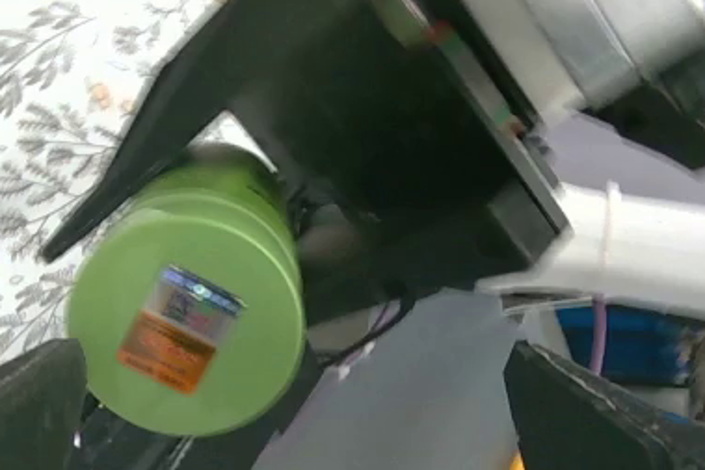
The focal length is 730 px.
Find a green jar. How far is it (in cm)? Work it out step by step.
Position in the image: (186, 301)
Edges: (68, 326), (297, 267)
Size in the image = sqrt((297 - 68)**2 + (326 - 267)**2) = 236 px
Real size ~ 4.8 cm
Distance from the camera = focal length * real size / size in the image = 730 * 4.8 / 236 = 14.8 cm
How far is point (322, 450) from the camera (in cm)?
54.1
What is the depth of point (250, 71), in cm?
17.8
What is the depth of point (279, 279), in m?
0.149
